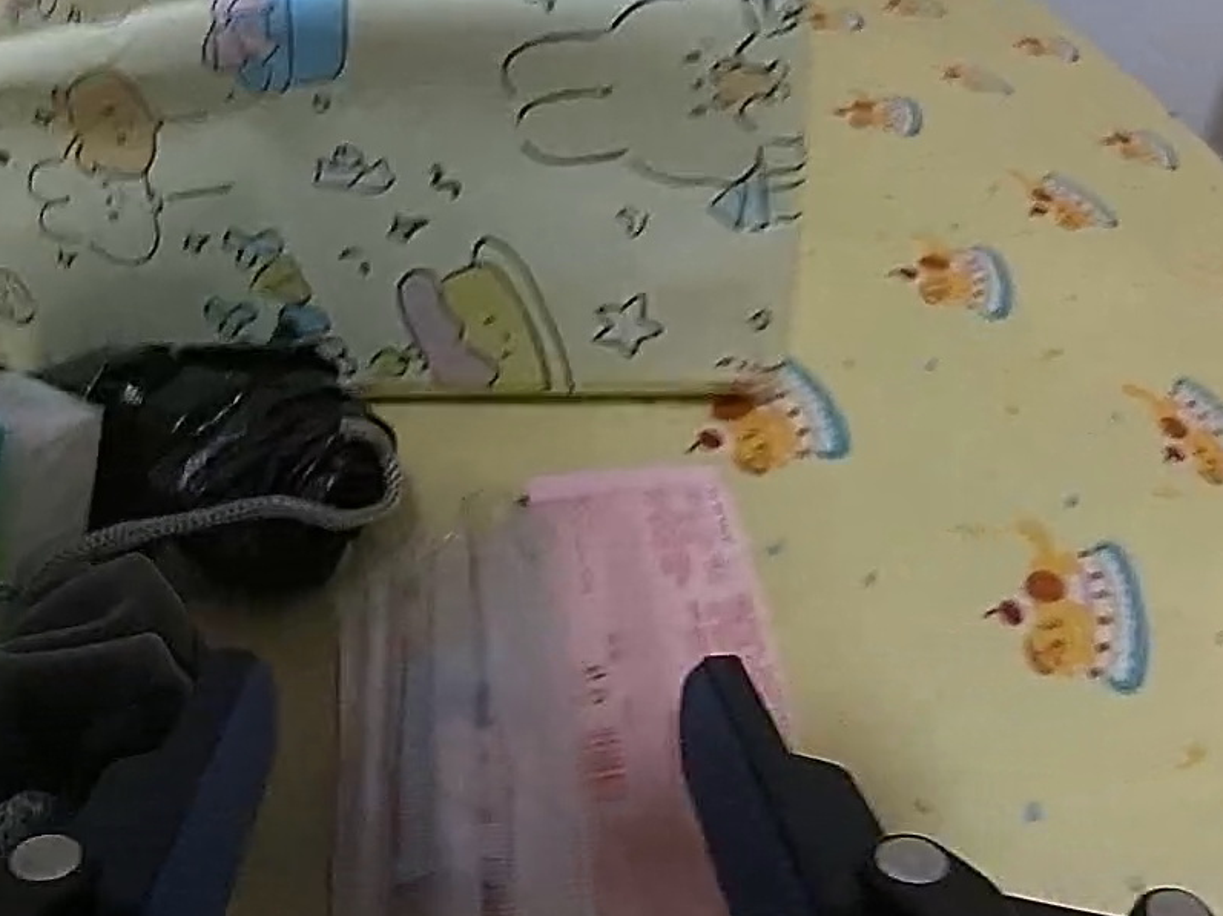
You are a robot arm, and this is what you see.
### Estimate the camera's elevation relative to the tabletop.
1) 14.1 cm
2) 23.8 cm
1

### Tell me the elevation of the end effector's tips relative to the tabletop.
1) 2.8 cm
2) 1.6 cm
1

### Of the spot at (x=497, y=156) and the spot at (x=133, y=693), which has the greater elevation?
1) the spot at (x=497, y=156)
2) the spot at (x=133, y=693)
1

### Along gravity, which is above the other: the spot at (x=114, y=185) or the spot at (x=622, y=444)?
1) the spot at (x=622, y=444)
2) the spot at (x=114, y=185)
2

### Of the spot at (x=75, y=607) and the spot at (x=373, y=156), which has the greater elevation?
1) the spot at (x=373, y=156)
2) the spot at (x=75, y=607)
1

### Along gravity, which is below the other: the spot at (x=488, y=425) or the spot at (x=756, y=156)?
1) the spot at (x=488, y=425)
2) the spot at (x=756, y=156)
1

